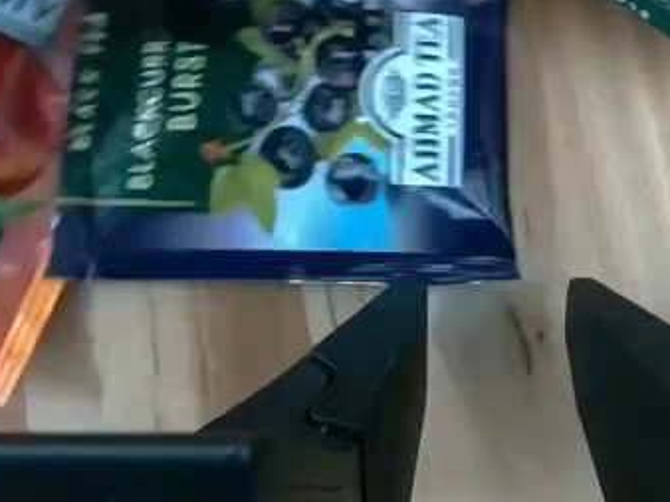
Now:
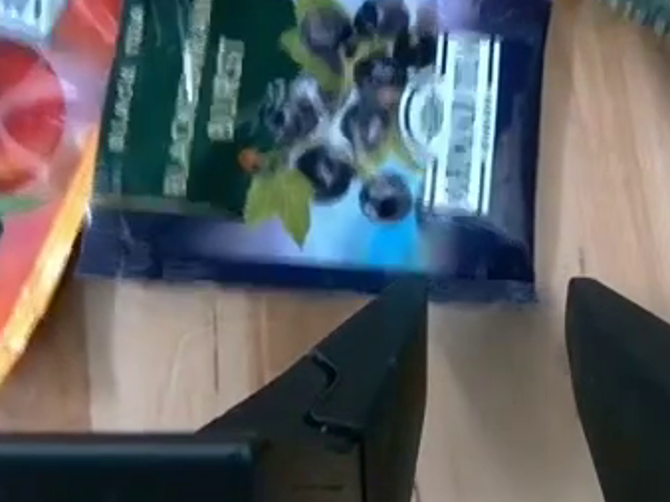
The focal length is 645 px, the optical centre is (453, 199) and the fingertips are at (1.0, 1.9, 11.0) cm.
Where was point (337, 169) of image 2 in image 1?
[301, 154]
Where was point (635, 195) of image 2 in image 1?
[577, 155]
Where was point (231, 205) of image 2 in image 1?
[196, 197]
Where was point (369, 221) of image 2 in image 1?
[336, 204]
